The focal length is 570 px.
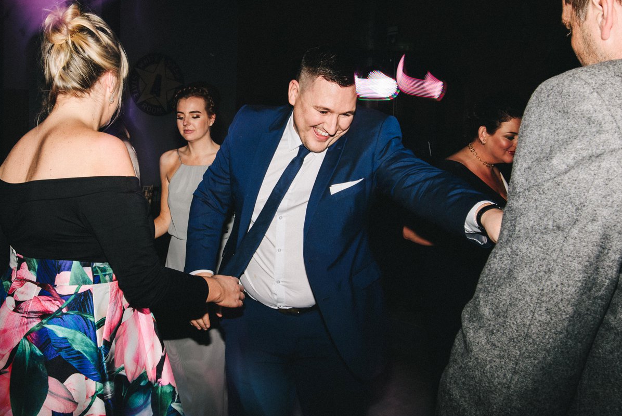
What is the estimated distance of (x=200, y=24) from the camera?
8215mm

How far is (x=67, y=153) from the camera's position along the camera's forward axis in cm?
141

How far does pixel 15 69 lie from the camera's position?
7.12 m

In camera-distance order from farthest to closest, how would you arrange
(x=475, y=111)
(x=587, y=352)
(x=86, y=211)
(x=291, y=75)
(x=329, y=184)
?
1. (x=291, y=75)
2. (x=475, y=111)
3. (x=329, y=184)
4. (x=86, y=211)
5. (x=587, y=352)

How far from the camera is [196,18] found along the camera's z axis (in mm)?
8171

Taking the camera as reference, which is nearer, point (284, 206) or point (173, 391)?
point (173, 391)

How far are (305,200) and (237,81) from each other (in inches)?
275

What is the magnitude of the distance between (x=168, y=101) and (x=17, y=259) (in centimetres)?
663

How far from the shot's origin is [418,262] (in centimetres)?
542

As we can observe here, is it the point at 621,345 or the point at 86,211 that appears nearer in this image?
the point at 621,345

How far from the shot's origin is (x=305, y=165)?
1987mm

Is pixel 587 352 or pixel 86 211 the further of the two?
pixel 86 211

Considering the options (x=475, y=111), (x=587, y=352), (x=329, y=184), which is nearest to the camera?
(x=587, y=352)

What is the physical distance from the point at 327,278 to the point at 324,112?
1.82 feet

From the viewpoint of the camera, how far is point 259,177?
2.04 metres

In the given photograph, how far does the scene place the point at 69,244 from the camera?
1441mm

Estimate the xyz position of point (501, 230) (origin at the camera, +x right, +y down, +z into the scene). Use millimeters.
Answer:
(284, 33, 881)

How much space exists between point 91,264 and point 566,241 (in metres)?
1.15

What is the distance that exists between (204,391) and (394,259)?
124 inches

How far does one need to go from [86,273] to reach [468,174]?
165cm

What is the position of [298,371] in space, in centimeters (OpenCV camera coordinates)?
(-5, 58, 205)

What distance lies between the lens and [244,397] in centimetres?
206

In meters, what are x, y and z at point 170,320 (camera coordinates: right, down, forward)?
(-0.73, 0.58, 2.92)
